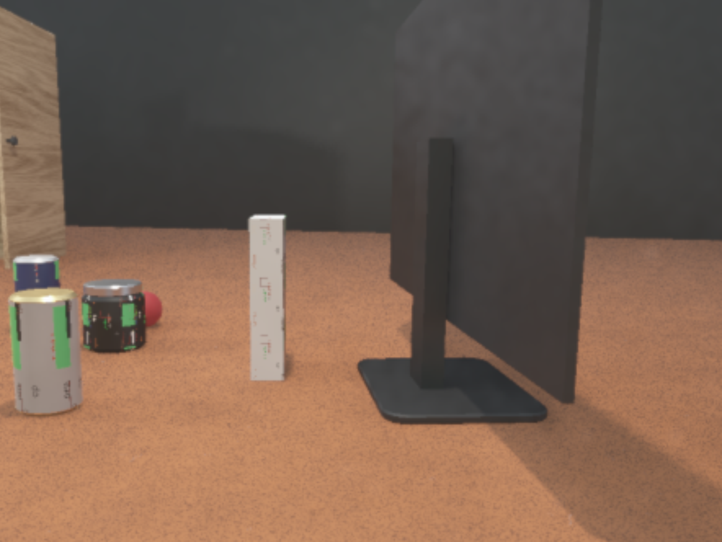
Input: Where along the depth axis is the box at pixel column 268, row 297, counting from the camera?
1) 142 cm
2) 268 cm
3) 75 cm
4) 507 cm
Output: 3
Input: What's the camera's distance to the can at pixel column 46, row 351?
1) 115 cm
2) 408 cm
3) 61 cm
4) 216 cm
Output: 3
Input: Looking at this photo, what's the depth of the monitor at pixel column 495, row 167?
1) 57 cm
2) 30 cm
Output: 1
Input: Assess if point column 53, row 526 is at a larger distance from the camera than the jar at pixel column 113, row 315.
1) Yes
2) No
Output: 2
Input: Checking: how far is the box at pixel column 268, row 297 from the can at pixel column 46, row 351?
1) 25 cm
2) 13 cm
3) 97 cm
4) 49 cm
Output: 1
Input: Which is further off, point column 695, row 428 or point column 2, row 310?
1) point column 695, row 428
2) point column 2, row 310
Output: 2
